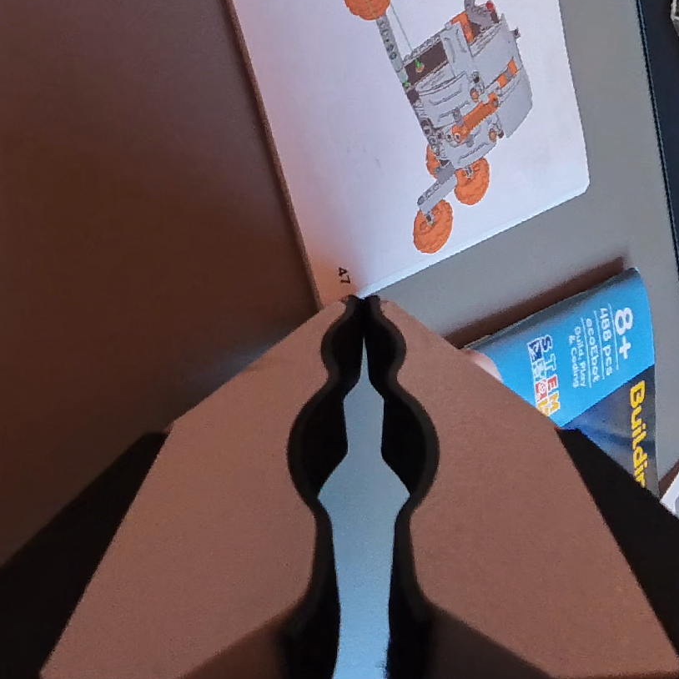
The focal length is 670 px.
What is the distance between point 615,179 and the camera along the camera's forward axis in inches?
9.39

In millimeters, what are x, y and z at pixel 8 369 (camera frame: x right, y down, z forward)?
(-52, 5, 109)

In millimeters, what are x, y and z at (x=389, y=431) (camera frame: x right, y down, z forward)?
(9, 15, 109)

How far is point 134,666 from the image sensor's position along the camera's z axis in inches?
2.58

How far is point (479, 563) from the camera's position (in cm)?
7.4

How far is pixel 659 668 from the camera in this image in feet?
0.205

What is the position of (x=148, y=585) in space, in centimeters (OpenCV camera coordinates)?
(-2.0, 2.7, 7.4)

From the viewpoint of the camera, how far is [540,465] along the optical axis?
0.088 metres

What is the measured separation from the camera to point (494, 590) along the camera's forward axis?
7.1cm

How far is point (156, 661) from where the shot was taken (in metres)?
0.066

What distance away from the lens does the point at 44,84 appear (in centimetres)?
11.3

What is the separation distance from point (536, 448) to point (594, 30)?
192 millimetres

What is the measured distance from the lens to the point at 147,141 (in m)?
0.124
